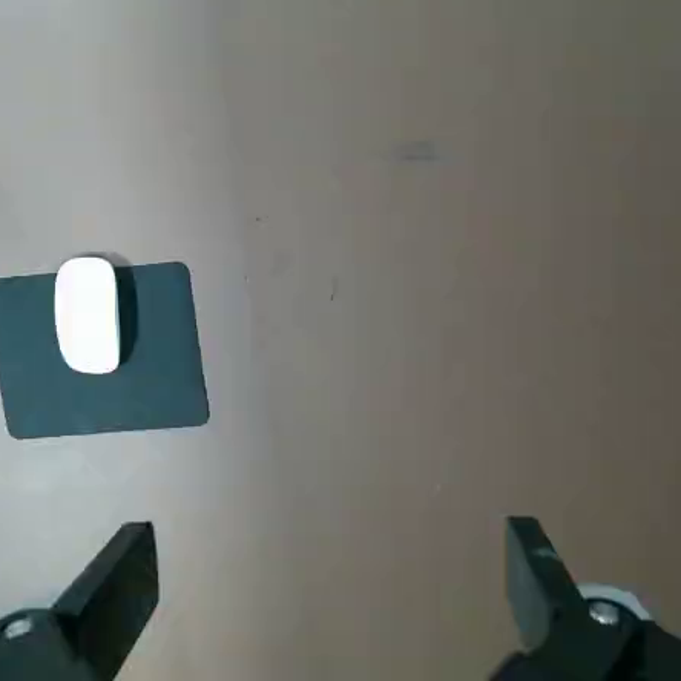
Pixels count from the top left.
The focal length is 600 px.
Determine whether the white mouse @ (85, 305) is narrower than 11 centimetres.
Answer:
Yep
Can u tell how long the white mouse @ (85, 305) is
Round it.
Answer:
About 11 centimetres
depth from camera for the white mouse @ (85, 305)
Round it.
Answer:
About 56 centimetres
